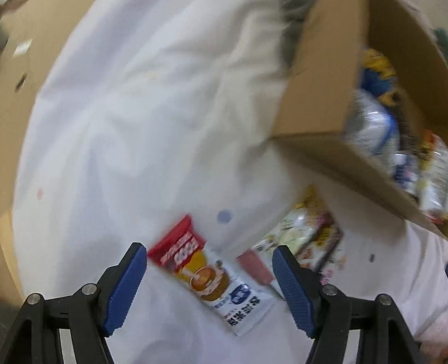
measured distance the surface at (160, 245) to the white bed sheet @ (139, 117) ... 4.0 in.
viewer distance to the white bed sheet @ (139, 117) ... 6.0 in.
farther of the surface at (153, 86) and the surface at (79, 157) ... The surface at (153, 86).
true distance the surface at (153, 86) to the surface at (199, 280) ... 6.3 in.
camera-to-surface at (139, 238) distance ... 5.6 in.
